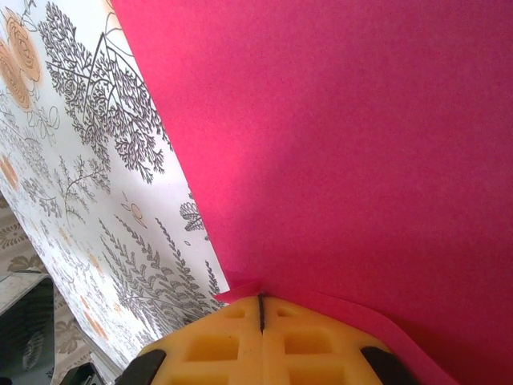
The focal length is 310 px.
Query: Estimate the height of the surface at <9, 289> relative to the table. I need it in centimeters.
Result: about 4.9 cm
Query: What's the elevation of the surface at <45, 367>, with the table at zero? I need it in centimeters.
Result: about 5.2 cm
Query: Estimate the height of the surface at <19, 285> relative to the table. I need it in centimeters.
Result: about 4.6 cm
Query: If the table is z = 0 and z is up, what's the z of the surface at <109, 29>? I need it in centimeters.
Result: about 0.0 cm
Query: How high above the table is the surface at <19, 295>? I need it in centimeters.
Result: about 4.7 cm
